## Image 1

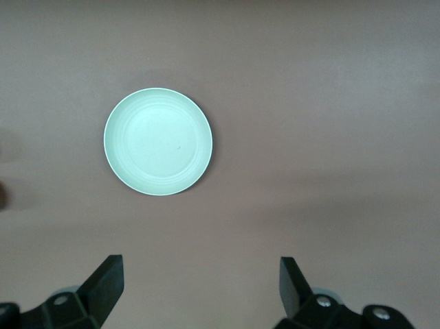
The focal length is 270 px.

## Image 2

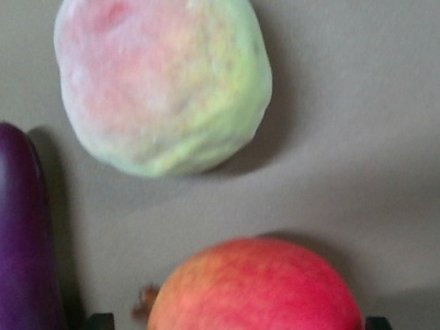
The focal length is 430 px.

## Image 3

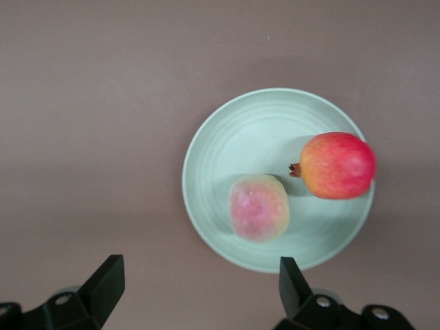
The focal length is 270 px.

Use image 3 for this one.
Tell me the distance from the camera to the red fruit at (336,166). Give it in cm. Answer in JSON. {"estimate_cm": 27.0}
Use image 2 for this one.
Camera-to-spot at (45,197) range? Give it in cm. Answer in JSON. {"estimate_cm": 20.3}
